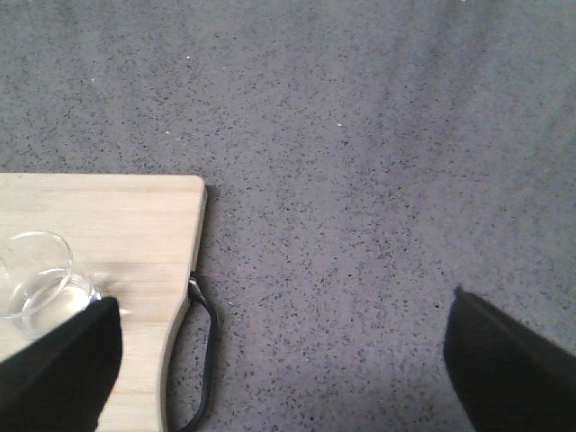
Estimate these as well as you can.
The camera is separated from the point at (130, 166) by 367 mm.
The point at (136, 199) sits 323 mm from the camera.
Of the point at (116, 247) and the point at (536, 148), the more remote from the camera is the point at (536, 148).
